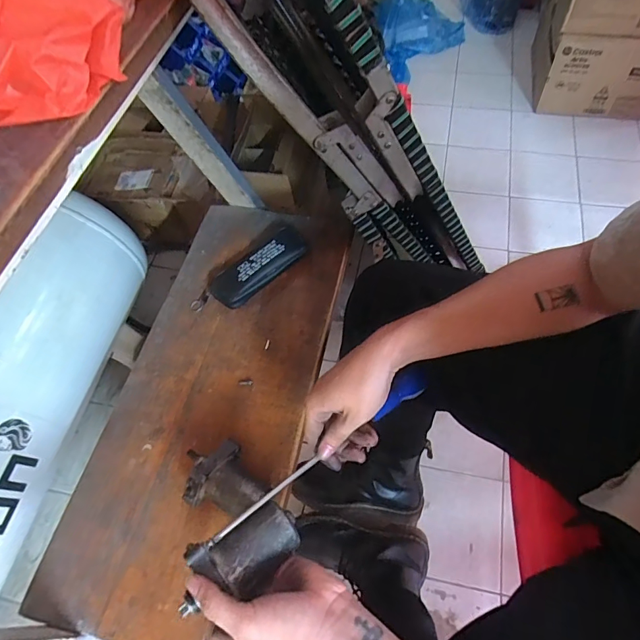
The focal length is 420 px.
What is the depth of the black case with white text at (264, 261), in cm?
67.6
